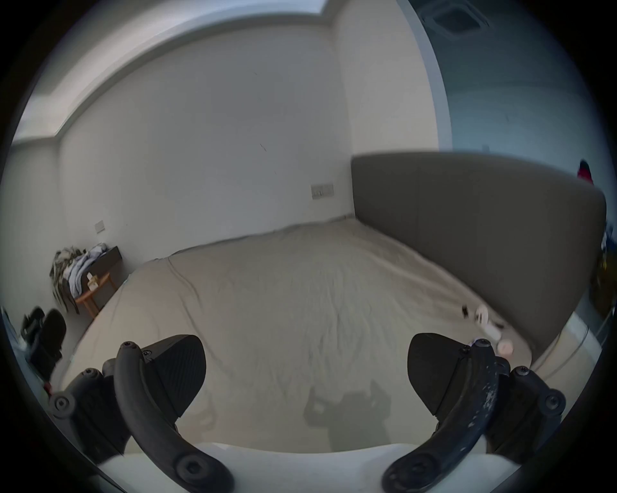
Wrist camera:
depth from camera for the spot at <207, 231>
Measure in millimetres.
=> 1300 millimetres or so.
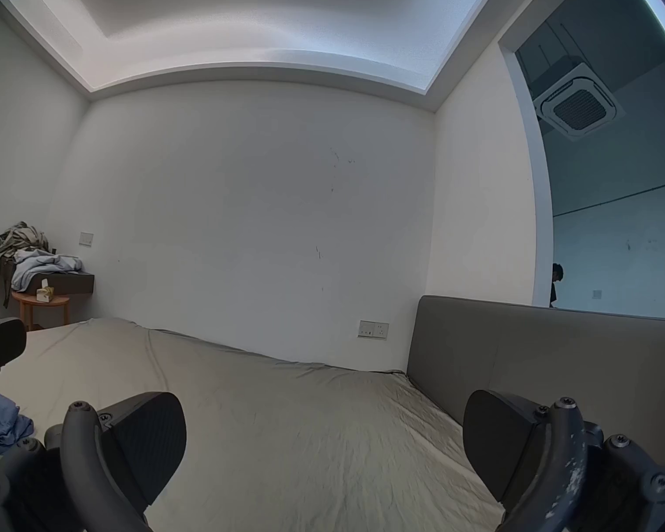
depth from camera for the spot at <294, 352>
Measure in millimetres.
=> 1375 millimetres or so.
